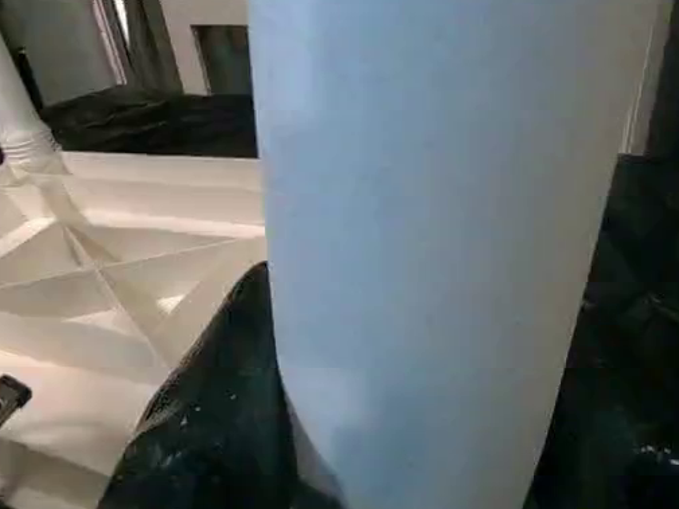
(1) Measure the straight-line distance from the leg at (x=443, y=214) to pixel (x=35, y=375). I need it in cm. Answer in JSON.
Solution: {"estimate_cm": 35.1}
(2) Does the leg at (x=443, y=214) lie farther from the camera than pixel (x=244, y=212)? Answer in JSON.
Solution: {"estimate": false}
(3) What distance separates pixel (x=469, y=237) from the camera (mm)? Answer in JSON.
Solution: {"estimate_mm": 51}
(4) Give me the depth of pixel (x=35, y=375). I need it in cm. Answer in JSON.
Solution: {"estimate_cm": 33.2}
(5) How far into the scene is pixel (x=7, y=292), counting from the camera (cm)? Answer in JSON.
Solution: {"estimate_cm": 36.6}
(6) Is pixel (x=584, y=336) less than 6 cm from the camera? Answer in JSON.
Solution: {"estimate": false}
